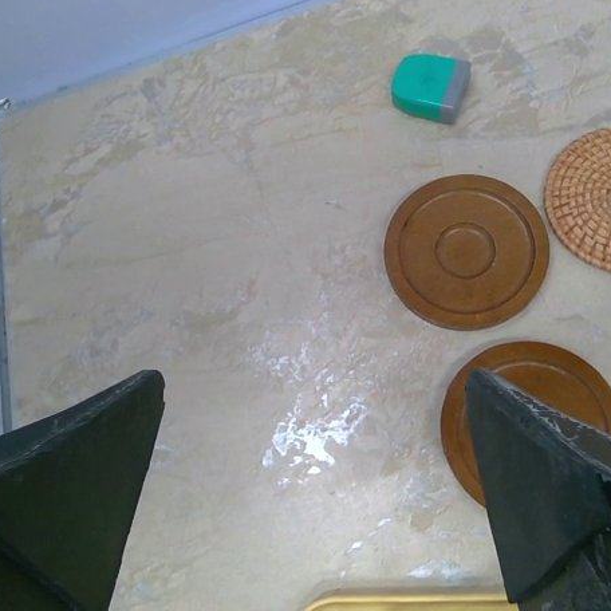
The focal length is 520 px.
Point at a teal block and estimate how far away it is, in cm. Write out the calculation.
Position in the image: (429, 83)
Endpoints: (392, 75), (464, 95)
Size in the image = √((464 - 392)² + (95 - 75)²) = 75 px
Physical size ≈ 5.5 cm
Depth = focal length × physical size / size in the image = 520 × 5.5 / 75 = 38.1 cm
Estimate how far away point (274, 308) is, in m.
0.377
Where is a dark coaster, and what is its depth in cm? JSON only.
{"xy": [468, 251], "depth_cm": 35.7}
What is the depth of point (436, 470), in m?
0.330
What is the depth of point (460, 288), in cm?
35.0
